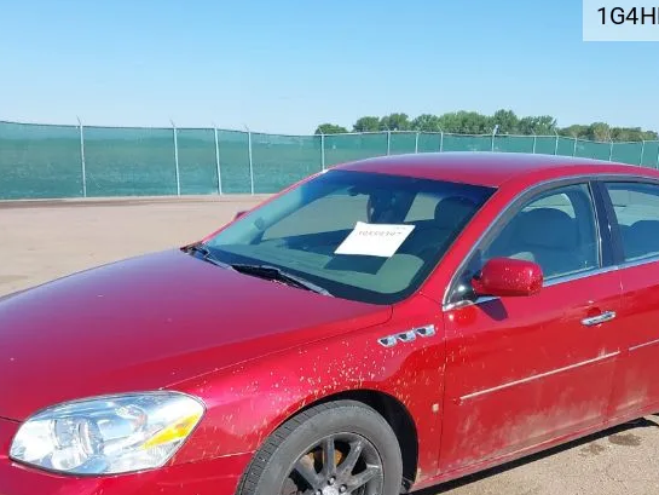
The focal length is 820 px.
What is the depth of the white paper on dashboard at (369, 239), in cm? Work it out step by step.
Endpoints: (334, 253), (414, 226)
True size ≈ 39.3 cm
Size in pixels = √((414 - 334)² + (253 - 226)²) = 84 px
Depth = focal length × true size / size in pixels = 820 × 39.3 / 84 = 383.6 cm
